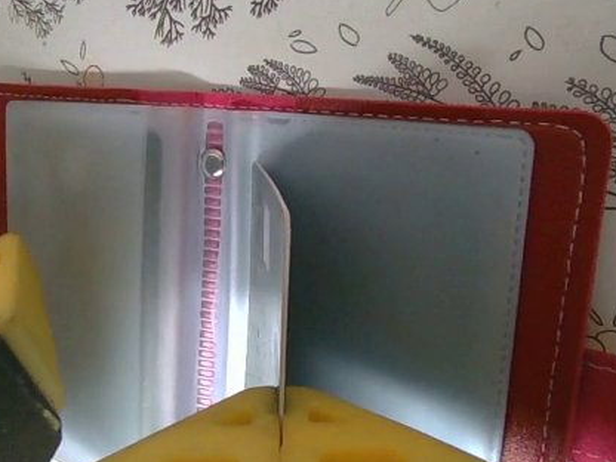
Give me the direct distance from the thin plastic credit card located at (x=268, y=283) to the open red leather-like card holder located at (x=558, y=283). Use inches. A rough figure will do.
2 inches
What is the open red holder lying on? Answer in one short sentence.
It is lying on a white surface with a leaf and plant pattern.
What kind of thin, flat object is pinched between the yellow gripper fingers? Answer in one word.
Card
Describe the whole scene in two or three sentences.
An open red holder with clear plastic sleeves and pale stitching lies on a white surface printed with dark leaves and plants. Yellow gripper fingers reach in from the bottom of the photo, pinching a thin, flat item that stands on edge over the sleeves.
